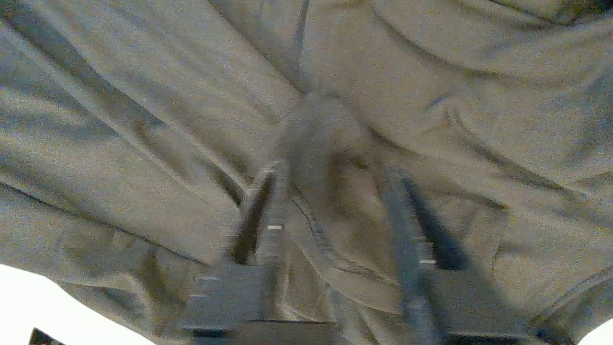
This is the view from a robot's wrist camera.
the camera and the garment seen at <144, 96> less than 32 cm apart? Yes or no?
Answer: yes
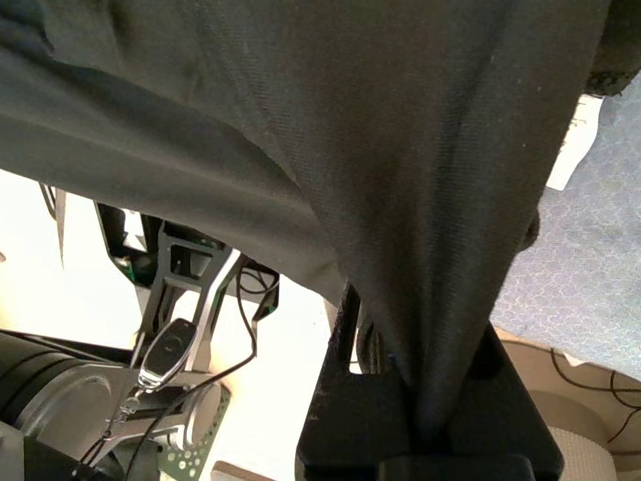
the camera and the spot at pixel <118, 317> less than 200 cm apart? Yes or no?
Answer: yes
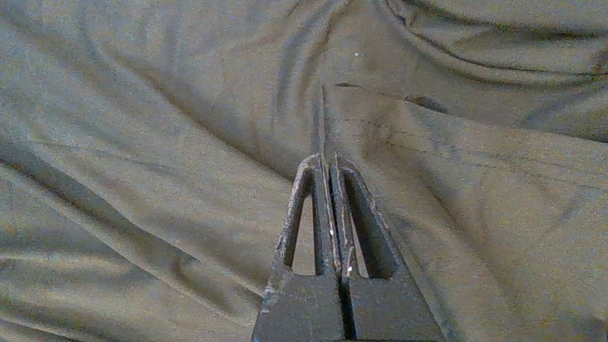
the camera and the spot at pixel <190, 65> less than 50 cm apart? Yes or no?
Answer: yes
